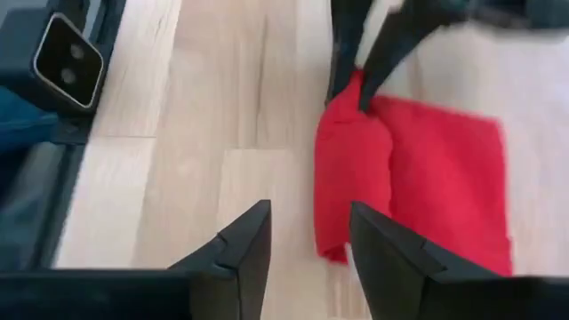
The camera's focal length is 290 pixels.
camera-to-napkin at column 427, row 169 distance (inches) = 8
more distant: the spot at column 379, row 132 or the spot at column 257, row 53 = spot at column 257, row 53
the spot at column 277, row 255 observed depth (inches) = 7
lens-to-spot at column 416, row 205 distance (inches) = 7
measured depth of the spot at column 81, row 224 (inches) = 7
